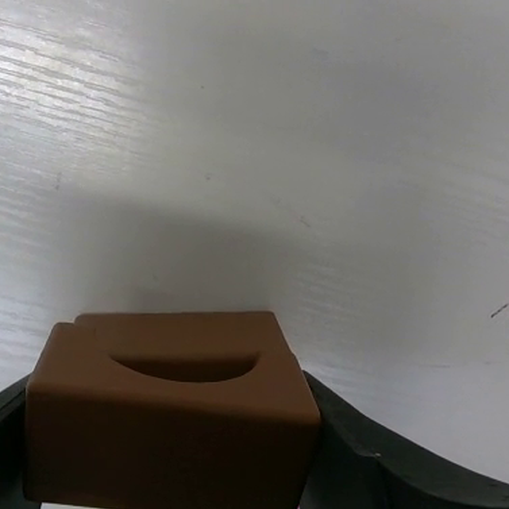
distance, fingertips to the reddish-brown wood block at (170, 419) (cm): 4.6
